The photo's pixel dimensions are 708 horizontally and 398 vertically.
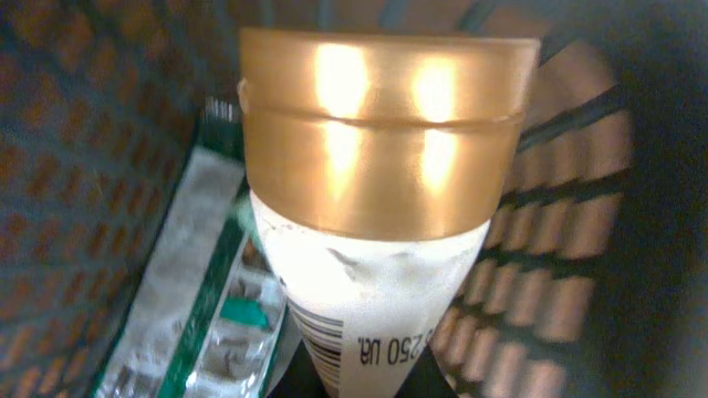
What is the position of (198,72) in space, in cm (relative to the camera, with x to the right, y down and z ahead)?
(-11.9, -9.7, 27.1)

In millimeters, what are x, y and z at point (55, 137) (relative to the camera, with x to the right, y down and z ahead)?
(-156, -32, 185)

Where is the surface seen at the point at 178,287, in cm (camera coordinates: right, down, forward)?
(-15.3, 7.7, 31.1)

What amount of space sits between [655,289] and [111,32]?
27.6 cm

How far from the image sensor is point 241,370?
0.311 metres

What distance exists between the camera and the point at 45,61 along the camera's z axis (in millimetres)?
164

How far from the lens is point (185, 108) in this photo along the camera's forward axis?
0.936 ft

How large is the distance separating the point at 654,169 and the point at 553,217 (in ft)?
0.181

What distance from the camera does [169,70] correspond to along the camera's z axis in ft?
0.807

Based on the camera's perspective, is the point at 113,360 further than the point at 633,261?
Yes

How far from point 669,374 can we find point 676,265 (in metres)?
0.036

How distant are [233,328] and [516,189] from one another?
25.3 centimetres

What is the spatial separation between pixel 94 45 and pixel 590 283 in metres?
0.266

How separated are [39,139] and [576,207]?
0.267m

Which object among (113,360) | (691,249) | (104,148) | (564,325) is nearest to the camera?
(691,249)

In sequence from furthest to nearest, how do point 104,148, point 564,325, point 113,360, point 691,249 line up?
1. point 113,360
2. point 104,148
3. point 564,325
4. point 691,249

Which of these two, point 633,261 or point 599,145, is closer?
point 633,261

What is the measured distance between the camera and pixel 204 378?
1.002 feet

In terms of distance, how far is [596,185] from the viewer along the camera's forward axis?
0.164 metres

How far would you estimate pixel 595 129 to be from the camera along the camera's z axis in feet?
0.531

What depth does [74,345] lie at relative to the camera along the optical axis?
26.4 cm

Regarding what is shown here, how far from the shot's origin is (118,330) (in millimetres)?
303

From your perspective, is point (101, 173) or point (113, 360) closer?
point (101, 173)
